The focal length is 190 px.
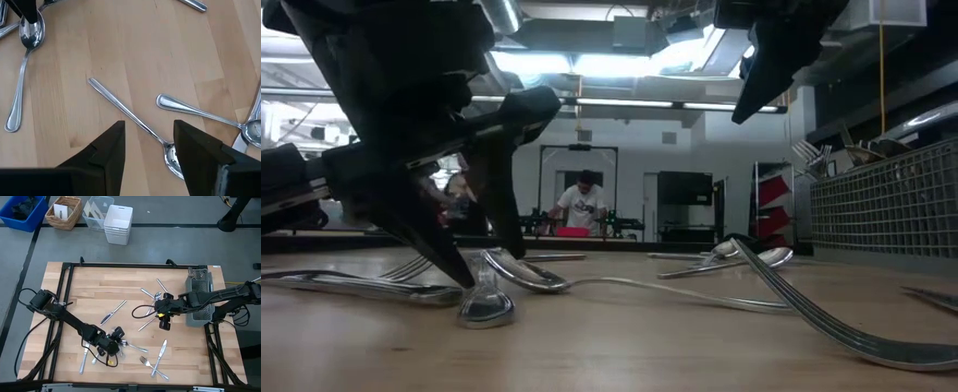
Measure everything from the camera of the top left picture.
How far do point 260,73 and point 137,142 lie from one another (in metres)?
0.206

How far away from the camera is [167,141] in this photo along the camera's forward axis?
25.4cm

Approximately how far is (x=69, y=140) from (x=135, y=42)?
0.170 meters

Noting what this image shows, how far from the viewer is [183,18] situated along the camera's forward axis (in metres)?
0.287

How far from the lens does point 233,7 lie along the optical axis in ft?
0.952

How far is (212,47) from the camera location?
0.278 meters

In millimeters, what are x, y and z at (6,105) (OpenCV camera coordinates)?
(-175, 11, 264)

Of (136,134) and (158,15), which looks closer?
(136,134)

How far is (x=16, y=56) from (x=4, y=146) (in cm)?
13.1

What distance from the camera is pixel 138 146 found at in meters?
0.253

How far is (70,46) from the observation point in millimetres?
280

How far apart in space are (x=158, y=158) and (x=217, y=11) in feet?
0.788

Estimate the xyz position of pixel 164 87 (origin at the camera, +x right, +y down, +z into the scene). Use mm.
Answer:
(49, -15, 268)

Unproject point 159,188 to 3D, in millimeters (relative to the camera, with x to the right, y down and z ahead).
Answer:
(38, 118, 243)

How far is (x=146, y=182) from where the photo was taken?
245 millimetres

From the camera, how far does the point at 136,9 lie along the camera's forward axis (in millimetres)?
290

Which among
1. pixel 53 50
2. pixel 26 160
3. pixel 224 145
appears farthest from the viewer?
pixel 53 50

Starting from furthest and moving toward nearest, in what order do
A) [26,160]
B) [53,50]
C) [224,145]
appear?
[53,50], [26,160], [224,145]

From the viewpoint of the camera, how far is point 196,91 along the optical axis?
0.874 ft

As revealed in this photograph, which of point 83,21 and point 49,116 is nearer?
point 49,116

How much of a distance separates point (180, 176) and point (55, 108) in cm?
19.1

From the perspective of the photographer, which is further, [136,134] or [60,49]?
[60,49]

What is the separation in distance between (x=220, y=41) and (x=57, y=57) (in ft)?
0.807
